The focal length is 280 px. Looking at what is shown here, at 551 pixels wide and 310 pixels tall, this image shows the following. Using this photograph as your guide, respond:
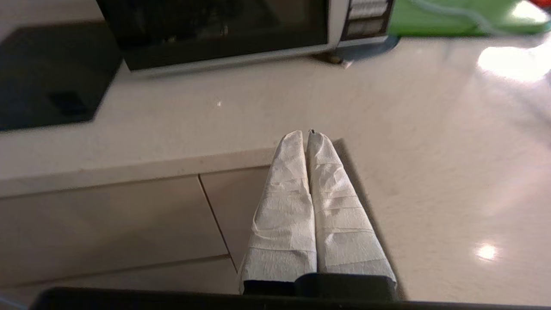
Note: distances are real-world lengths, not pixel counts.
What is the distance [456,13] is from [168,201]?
0.690 meters

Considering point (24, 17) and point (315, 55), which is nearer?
point (315, 55)

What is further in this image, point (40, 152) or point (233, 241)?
point (233, 241)

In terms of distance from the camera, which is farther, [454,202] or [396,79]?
[396,79]

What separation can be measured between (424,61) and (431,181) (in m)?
0.274

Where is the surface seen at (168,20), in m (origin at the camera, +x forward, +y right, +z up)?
(0.446, -0.176, 0.218)

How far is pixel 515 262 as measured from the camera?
0.276 m

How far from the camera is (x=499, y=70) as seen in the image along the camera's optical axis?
479mm

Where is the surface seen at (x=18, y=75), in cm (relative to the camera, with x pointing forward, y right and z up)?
(54.8, -51.5, 15.8)

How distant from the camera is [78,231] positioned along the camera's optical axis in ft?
1.525

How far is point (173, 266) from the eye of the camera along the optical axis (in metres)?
0.617

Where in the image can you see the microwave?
[223,39]

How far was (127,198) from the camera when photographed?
42.8cm

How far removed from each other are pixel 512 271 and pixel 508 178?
4.96 inches

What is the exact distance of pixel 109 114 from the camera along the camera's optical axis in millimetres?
455

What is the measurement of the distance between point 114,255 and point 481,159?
643 mm

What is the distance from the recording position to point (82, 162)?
38.9cm

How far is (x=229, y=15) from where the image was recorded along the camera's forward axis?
0.461 m
